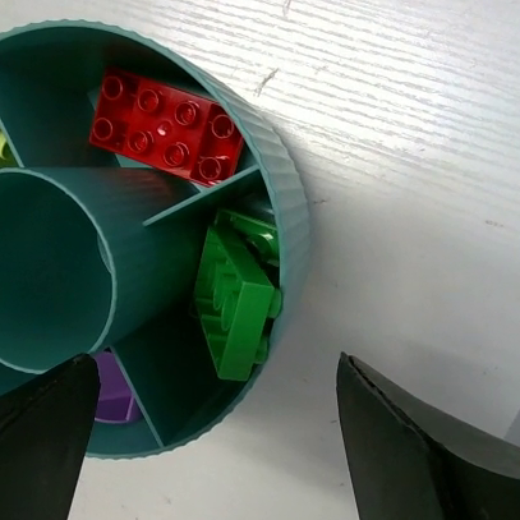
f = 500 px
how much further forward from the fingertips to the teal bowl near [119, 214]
35mm
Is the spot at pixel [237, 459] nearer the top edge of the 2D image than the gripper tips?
no
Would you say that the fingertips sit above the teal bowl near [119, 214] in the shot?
no
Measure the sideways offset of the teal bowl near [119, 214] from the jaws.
left: 29mm
